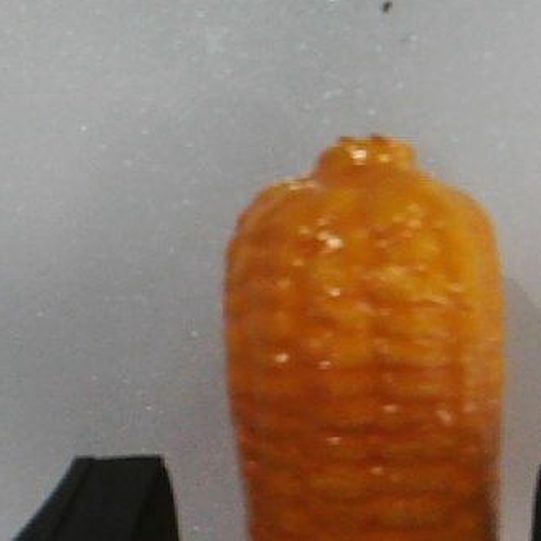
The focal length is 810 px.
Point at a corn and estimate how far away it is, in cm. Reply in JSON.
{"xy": [366, 310], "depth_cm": 11.2}
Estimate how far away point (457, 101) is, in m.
0.16
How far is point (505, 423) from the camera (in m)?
0.16
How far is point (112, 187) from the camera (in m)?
0.17
